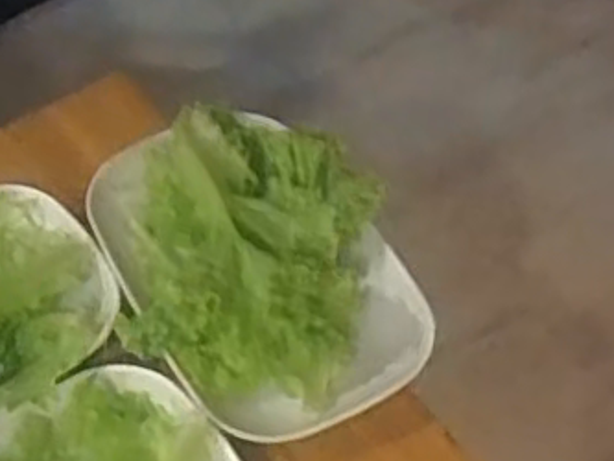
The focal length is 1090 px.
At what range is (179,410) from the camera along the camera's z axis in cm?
56.7

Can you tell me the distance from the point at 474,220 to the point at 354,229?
944 millimetres

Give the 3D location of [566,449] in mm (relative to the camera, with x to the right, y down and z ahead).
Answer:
(323, 273, 1377)

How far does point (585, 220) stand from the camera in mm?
1598

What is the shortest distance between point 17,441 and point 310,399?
0.512 feet

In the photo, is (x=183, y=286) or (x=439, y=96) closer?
(x=183, y=286)

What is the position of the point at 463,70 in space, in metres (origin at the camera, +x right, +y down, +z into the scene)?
(0.255, -0.261, 1.827)

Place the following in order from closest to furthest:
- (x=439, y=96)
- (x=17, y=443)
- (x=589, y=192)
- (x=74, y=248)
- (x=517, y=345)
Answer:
(x=17, y=443) → (x=74, y=248) → (x=517, y=345) → (x=589, y=192) → (x=439, y=96)

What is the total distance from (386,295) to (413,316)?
2.0cm

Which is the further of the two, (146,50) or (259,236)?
(146,50)

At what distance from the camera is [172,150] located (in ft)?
2.103

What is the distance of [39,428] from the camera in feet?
1.802

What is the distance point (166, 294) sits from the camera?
0.561 metres

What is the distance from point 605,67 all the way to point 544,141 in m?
0.203

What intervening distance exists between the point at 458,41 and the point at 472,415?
72.7 cm

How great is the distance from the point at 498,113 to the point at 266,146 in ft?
3.944

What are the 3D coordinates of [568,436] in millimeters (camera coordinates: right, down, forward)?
(328, 259, 1388)

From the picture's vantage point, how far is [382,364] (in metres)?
0.613

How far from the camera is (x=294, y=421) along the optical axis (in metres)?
0.588

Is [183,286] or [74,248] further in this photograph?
[74,248]

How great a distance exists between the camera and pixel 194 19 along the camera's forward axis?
5.579ft

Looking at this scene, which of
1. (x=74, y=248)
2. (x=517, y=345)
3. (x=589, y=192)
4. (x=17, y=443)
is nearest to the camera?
(x=17, y=443)

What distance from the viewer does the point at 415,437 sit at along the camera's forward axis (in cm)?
59.6
